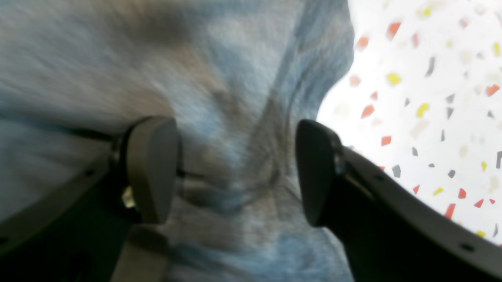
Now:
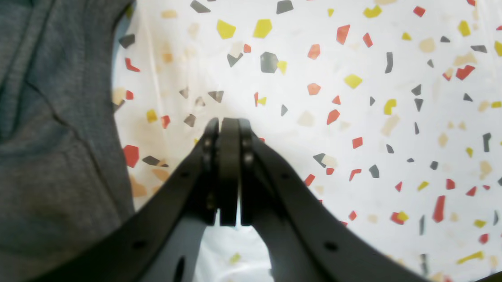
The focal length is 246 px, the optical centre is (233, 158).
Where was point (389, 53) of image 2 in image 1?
[432, 57]
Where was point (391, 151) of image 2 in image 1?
[416, 153]
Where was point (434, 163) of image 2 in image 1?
[452, 172]
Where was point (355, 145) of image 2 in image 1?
[383, 143]
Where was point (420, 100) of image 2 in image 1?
[451, 109]
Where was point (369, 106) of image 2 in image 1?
[403, 107]
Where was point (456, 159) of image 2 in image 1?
[471, 171]
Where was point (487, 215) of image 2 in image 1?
[488, 227]
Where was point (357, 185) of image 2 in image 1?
hidden
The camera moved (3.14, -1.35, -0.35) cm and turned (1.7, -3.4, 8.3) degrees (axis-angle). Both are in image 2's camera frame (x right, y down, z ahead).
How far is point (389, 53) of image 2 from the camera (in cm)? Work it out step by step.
In image 1: (432, 57)
Lens distortion: small
With the camera's turn undone = (432, 57) rotated by (-1.7, 3.4, -8.3) degrees = (437, 31)
Parallax in x = 437 - 389 = 48 px
Pixels from centre = 437 - 233 = 204 px
Depth = (focal length · move right - pixels from centre · move ahead) / parallax = (246 · 3.14 - 204 · (-0.35)) / 48 = (772.44 - (-71.4)) / 48 = 843.84 / 48 = 17.6 cm
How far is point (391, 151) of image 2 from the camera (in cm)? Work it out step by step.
In image 1: (416, 153)
Lens distortion: small
With the camera's turn undone = (416, 153) rotated by (-1.7, 3.4, -8.3) degrees = (437, 132)
Parallax in x = 437 - 391 = 46 px
Pixels from centre = 437 - 233 = 204 px
Depth = (focal length · move right - pixels from centre · move ahead) / parallax = (246 · 3.14 - 204 · (-0.35)) / 46 = (772.44 - (-71.4)) / 46 = 843.84 / 46 = 18.3 cm
